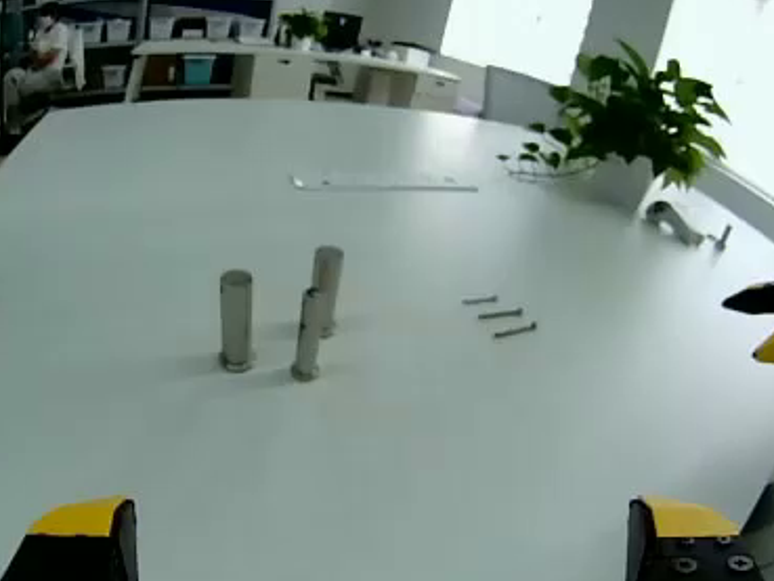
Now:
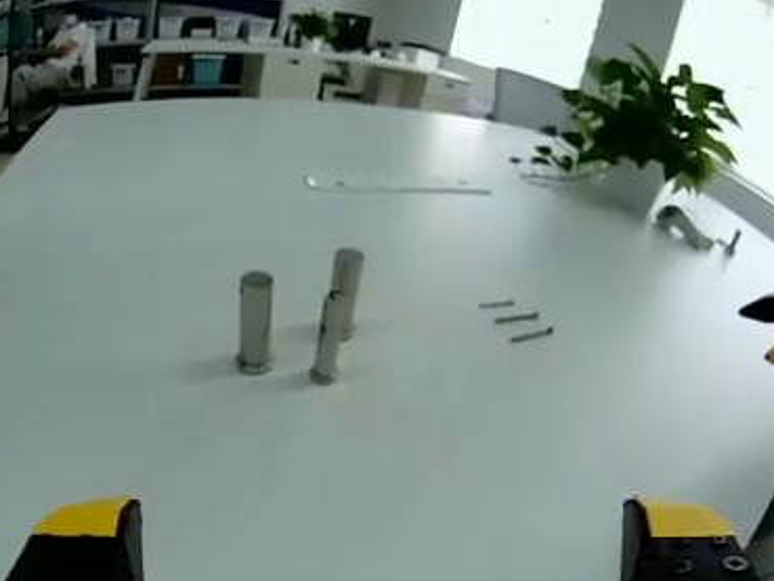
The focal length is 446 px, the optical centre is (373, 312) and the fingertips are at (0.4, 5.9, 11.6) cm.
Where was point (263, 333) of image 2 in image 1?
[244, 331]
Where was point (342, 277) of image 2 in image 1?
[322, 275]
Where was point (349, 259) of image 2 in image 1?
[328, 256]
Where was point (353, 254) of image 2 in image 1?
[332, 252]
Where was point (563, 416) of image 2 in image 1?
[549, 412]
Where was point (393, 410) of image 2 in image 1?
[375, 407]
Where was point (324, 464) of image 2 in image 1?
[305, 462]
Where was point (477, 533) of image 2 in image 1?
[462, 532]
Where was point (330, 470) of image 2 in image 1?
[311, 468]
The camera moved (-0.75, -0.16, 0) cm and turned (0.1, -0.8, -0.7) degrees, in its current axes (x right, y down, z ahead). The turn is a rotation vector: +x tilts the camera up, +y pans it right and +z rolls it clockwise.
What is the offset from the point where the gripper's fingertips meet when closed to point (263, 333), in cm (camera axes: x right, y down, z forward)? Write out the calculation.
In image 1: (244, 331)
Lens distortion: small
Without the rotation = (244, 331) rotated by (-0.1, 0.8, 0.7) degrees = (250, 330)
Shift in x = 250 - 263 = -13 px
Pixels from centre = 250 - 373 = -123 px
Depth = (focal length * move right - pixels from centre * move ahead) / shift = (446 * (-0.75) - (-123) * 0) / (-13) = (-334.5 - 0) / (-13) = -334.5 / (-13) = 25.7 cm
Right of the camera ~ -6.5 cm
Down from the camera ~ 1.2 cm
From the fingertips = (right, down, depth) - fingertips = (-6.5, 1.2, 25.7) - (0.4, 5.9, 11.6) = (-6.9, -4.7, 14.1) cm
Between the fingers? no
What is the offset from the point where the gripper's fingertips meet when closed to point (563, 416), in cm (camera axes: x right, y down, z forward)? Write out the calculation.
In image 1: (549, 412)
Lens distortion: too large to triangulate
Estimated depth ~ 29.6 cm
Right of the camera ~ 13.7 cm
Down from the camera ~ 7.5 cm
From the fingertips = (right, down, depth) - fingertips = (13.7, 7.5, 29.6) - (0.4, 5.9, 11.6) = (13.3, 1.6, 18.0) cm
Between the fingers? no
